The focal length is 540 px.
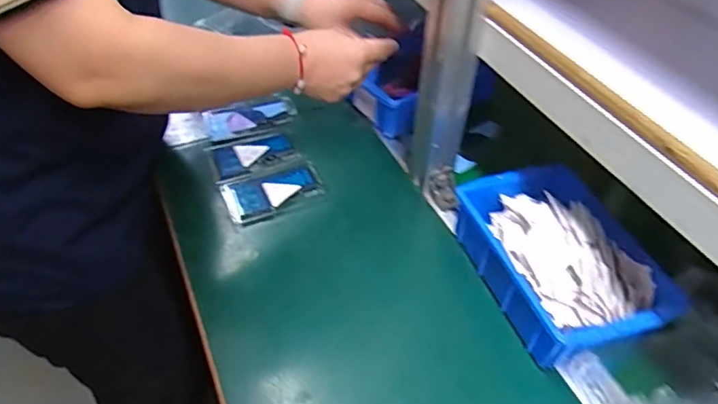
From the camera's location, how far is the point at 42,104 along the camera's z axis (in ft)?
1.623

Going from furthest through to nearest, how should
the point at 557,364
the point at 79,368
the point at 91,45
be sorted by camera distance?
1. the point at 79,368
2. the point at 557,364
3. the point at 91,45

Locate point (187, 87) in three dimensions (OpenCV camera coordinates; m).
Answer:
(-0.160, -0.106, 0.492)

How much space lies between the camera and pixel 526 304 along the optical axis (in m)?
0.514

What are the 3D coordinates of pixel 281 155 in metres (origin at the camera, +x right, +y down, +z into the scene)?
(-0.103, -0.061, 0.706)

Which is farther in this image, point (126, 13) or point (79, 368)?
point (79, 368)

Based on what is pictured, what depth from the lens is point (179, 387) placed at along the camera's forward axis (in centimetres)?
83.7

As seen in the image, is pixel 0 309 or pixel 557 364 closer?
pixel 557 364

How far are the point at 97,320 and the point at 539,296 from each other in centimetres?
53.6

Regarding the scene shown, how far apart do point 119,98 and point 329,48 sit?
0.753 ft

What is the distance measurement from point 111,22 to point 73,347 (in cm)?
46.4

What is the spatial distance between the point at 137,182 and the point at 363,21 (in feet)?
1.193

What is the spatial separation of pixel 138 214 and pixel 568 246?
49.3 cm

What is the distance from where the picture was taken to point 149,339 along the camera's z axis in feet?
2.462

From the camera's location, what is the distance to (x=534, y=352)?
0.516 metres

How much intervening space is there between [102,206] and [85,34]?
9.88 inches

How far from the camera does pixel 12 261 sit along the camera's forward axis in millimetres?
550

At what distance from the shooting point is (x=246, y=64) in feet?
1.735

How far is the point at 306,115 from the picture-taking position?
0.789 m

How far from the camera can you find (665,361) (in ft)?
1.754

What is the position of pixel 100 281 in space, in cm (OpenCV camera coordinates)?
(-32.4, 9.9, 64.0)

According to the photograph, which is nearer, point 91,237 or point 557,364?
point 557,364

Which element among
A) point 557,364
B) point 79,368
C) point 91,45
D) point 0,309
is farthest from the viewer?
point 79,368
